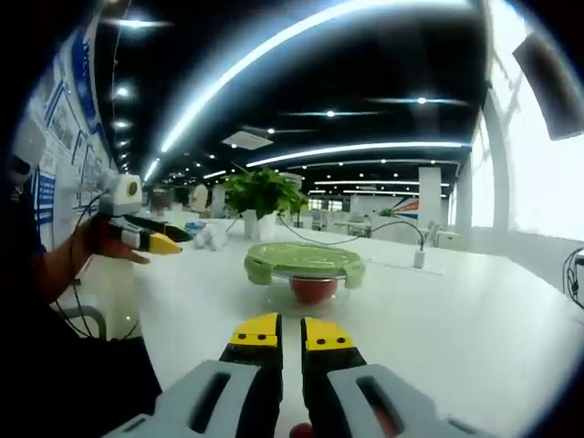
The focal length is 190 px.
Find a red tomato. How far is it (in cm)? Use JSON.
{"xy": [313, 289], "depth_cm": 26.1}
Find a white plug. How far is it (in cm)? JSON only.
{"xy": [418, 257], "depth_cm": 48.0}
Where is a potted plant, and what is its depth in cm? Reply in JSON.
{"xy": [263, 196], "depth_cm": 74.5}
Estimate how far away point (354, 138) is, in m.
3.968
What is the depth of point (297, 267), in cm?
21.3
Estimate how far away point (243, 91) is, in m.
2.576
